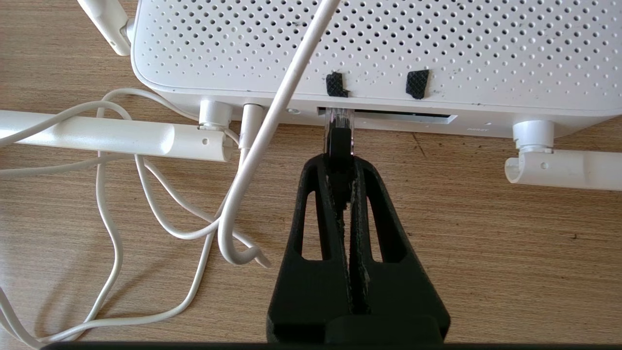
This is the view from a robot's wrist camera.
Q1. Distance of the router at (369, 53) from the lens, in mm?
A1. It's roughly 134 millimeters from the lens.

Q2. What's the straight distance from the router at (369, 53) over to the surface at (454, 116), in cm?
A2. 4.7 centimeters or so.

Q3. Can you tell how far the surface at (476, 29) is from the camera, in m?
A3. The depth is 0.131 meters.

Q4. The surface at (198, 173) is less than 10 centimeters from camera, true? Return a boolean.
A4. False

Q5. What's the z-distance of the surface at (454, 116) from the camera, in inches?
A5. I'd estimate 5.5 inches.

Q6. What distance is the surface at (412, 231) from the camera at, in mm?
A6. 152 millimeters or so.

